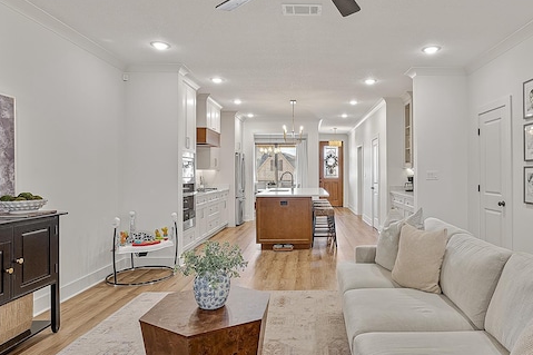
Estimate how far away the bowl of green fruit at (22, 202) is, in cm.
282.4
